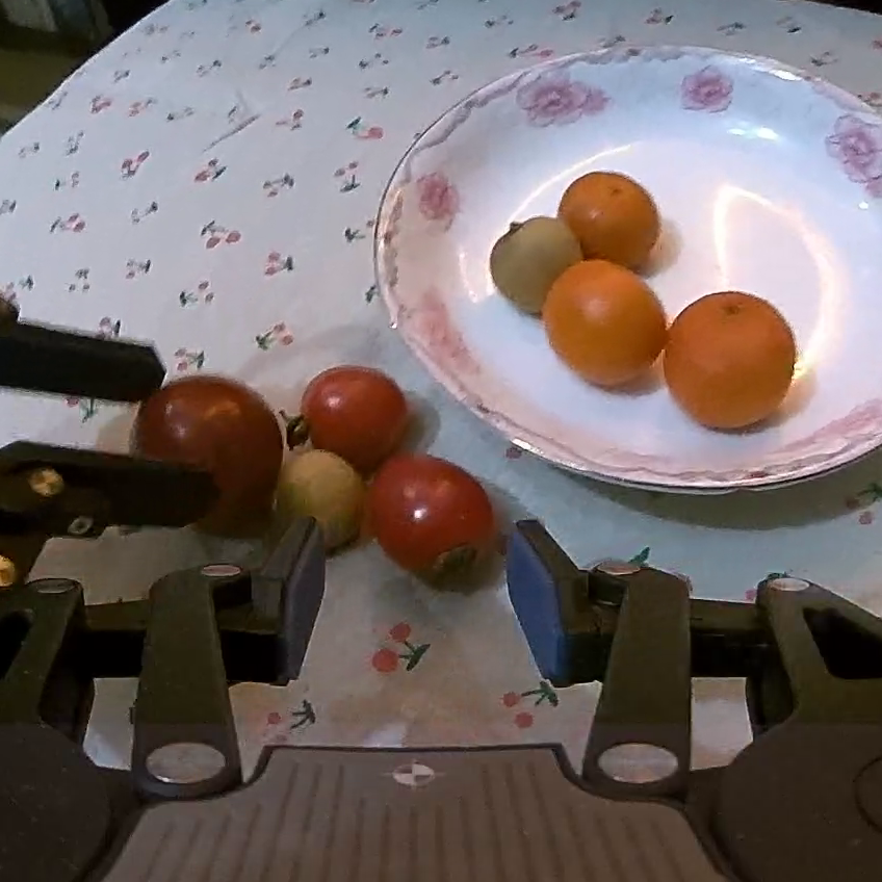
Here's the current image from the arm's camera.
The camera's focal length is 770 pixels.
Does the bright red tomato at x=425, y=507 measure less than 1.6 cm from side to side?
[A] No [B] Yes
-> A
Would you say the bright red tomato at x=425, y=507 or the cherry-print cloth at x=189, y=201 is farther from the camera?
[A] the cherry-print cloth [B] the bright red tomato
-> A
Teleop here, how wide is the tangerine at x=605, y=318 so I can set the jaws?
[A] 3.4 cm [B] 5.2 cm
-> A
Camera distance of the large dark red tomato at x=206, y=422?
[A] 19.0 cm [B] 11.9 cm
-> A
